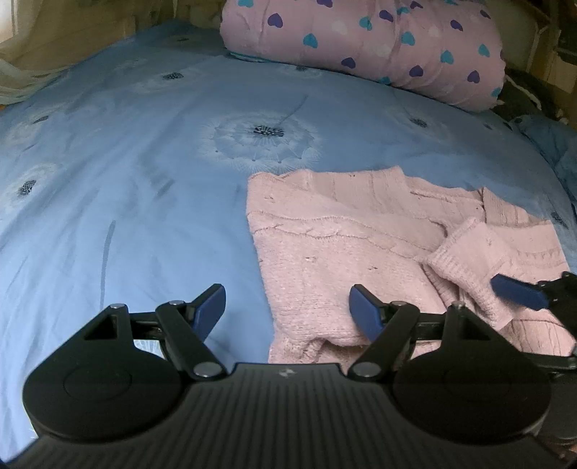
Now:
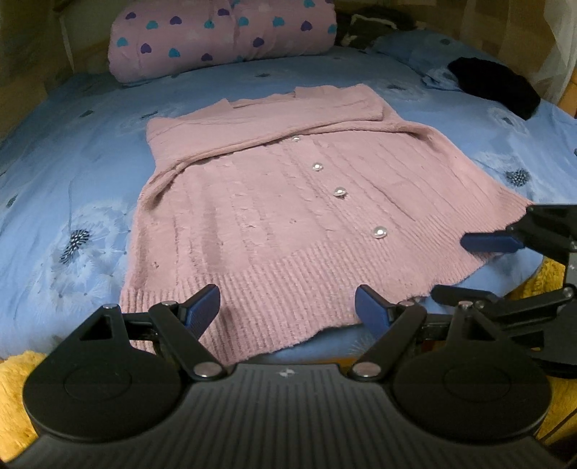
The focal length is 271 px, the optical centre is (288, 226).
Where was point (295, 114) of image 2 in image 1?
hidden
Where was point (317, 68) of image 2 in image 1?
[478, 139]
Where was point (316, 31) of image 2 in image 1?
[481, 87]
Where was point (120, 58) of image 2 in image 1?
[237, 21]
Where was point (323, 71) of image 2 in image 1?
[487, 151]
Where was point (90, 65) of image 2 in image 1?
[194, 14]
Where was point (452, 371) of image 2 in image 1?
on the gripper
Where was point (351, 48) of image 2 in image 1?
[495, 114]
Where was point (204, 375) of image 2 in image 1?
on the gripper
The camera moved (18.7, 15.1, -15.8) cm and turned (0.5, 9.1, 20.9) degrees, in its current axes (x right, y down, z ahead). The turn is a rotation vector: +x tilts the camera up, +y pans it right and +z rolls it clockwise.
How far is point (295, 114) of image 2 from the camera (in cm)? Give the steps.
Match in image 1: hidden, so can't triangulate
Depth ≈ 40.0 cm
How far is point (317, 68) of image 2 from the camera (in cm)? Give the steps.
Match in image 1: (478, 139)
Lens distortion: too large to triangulate
Depth ≈ 74.9 cm
